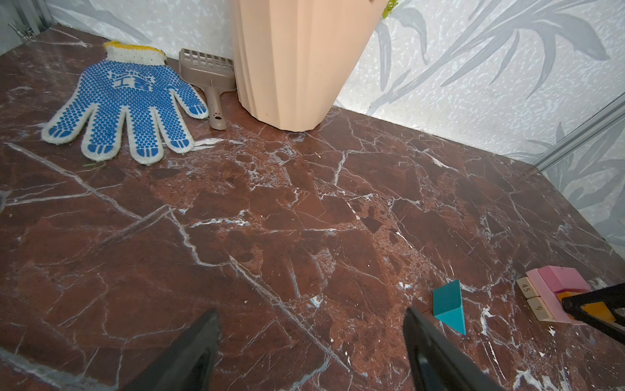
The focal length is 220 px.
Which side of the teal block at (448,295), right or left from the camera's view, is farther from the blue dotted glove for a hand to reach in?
right
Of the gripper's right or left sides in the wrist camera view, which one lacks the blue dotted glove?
right
